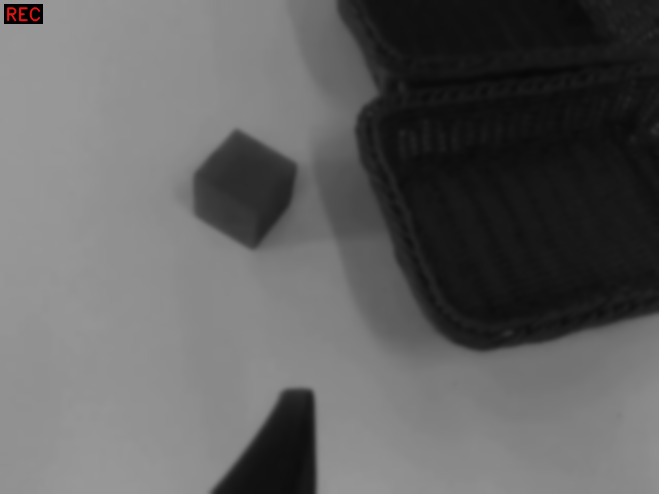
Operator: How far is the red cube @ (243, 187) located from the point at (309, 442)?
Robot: About 31.5 centimeters apart.
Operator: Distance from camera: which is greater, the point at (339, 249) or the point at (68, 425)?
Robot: The farther one is the point at (339, 249).
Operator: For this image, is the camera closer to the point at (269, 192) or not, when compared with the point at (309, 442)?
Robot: No
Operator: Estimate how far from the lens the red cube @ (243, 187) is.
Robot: I'd estimate 40.1 centimeters.
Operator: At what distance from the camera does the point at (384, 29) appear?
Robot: I'd say 54.4 centimeters.
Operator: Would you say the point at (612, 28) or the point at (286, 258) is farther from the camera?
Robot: The point at (612, 28) is further away.
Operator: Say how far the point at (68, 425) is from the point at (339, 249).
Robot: My estimate is 20.4 centimeters.
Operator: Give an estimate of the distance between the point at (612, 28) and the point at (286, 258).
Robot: They're about 37.9 centimeters apart.
